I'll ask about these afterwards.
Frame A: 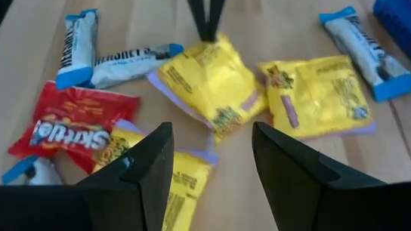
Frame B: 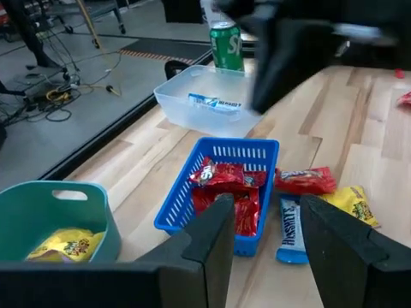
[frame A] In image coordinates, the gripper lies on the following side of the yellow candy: left.
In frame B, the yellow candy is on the right.
